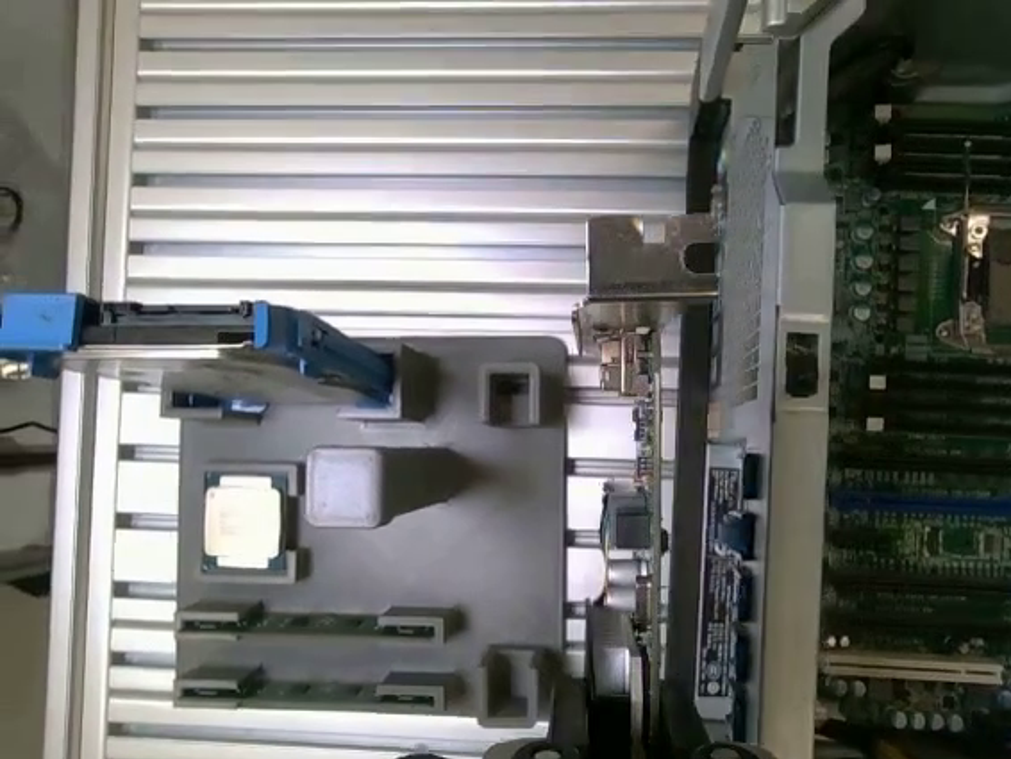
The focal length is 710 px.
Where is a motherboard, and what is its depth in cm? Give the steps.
Location: (983, 575)
Opposite edges: (981, 108), (981, 731)
Size in pixels = 731 - 108 = 623 px
Real size ~ 31.3 cm
Distance from the camera = focal length * real size / size in pixels = 710 * 31.3 / 623 = 35.7 cm
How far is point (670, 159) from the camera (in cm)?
38.1
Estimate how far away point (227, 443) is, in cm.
38.7
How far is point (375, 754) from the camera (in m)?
0.39
